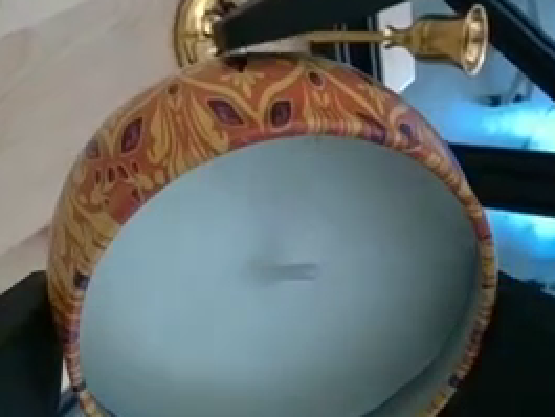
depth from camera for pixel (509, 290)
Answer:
98 millimeters
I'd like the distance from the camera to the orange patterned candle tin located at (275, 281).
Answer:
94 millimeters
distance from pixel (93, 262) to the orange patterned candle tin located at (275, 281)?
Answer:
26 millimeters
